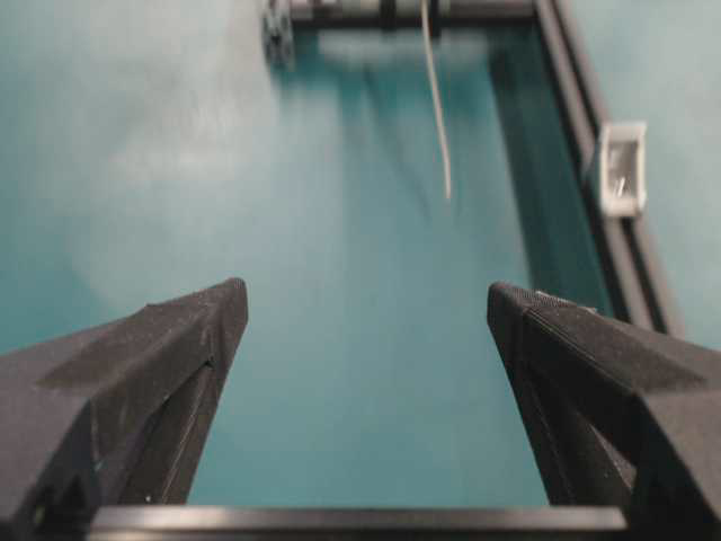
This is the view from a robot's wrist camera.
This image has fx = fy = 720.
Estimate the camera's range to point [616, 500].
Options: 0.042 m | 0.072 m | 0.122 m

0.122 m

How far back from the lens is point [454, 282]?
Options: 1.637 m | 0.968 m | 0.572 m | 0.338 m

0.338 m

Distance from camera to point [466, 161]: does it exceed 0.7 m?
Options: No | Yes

No

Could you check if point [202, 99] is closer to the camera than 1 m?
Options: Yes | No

Yes

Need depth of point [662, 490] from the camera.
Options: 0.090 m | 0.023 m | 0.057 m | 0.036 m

0.090 m

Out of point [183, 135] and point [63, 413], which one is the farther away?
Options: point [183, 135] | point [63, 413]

point [183, 135]

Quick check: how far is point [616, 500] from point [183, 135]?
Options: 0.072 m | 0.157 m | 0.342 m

0.342 m

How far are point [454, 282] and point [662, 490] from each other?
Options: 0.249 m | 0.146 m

0.249 m

